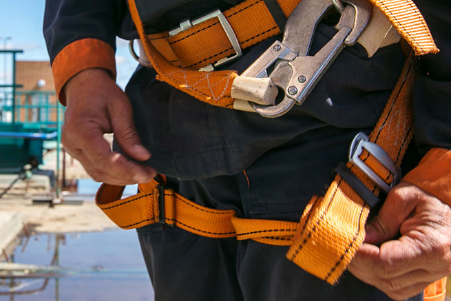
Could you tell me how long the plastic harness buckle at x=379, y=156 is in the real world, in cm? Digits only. 7.6
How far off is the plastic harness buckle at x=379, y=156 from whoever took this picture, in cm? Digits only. 76.2
